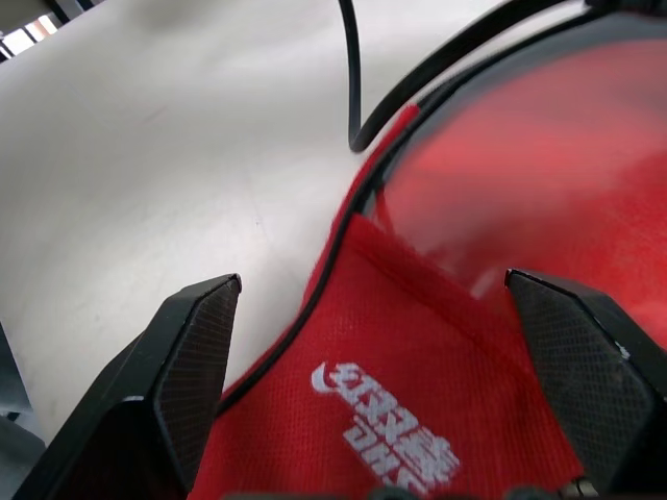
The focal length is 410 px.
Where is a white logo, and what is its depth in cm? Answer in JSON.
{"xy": [411, 458], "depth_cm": 9.1}
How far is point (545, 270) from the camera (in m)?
0.110
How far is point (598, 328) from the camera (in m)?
0.069
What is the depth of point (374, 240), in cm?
12.2
